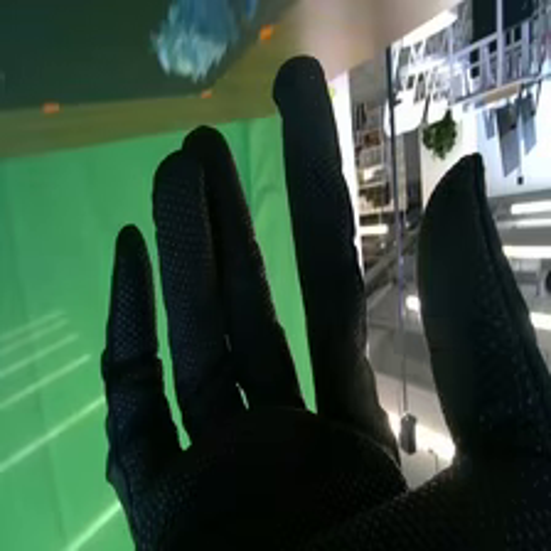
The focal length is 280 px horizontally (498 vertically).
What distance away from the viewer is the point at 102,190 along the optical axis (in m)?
0.696

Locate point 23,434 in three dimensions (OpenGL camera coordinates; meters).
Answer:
(-0.557, -0.198, -0.604)

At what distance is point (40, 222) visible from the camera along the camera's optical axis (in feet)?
2.021

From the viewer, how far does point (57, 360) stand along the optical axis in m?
0.642

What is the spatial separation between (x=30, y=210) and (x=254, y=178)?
0.600m

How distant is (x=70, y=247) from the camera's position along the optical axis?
2.145ft

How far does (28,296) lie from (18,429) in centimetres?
16.2

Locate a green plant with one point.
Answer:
[439,136]

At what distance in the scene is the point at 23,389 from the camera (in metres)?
0.602

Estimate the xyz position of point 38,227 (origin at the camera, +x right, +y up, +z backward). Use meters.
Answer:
(-0.534, 0.057, -0.613)

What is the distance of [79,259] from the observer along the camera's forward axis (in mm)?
668

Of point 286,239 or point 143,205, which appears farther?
point 286,239

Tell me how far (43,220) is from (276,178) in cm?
67.8

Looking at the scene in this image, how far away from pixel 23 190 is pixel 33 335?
0.179m

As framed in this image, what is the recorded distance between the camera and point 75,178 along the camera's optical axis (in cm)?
65.8

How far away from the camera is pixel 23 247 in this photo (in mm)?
596

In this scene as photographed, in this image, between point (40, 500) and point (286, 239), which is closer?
point (40, 500)
